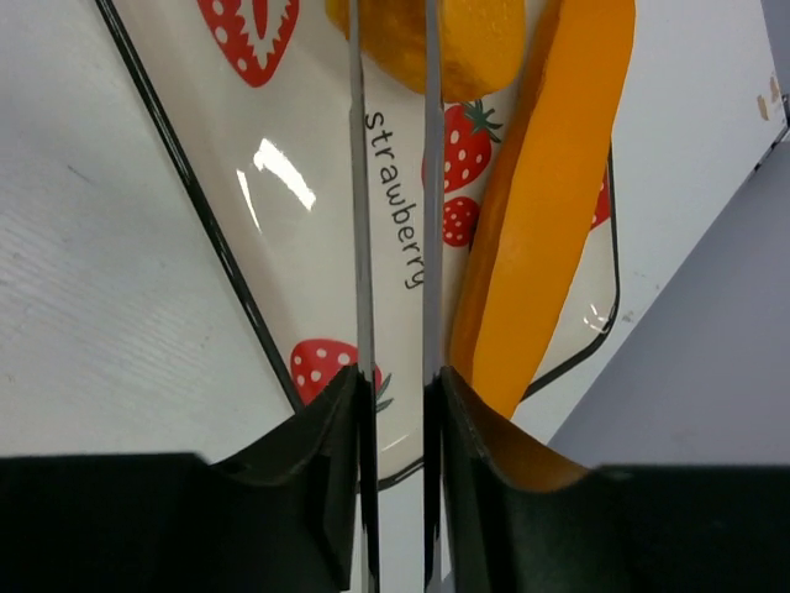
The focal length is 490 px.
[INFO] lateral move to align with the strawberry-print tray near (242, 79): 7.4 centimeters left
[INFO] the strawberry-print tray depth (from camera): 22.4 centimeters
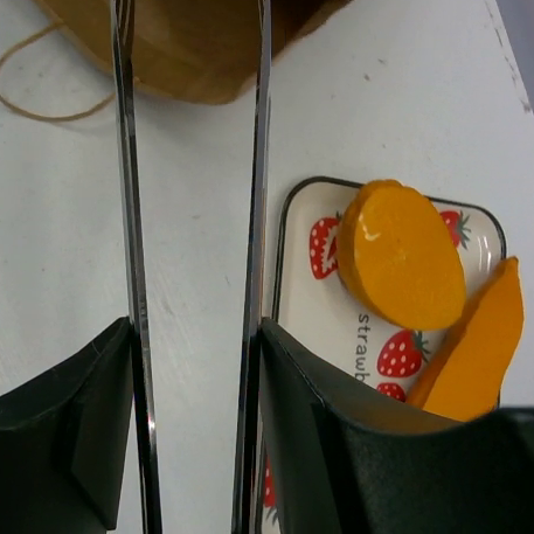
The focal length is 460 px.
[INFO] lateral move to align with the strawberry-print tray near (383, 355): 18.0 centimeters right
[INFO] the bag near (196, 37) depth (from camera): 37.0 centimeters
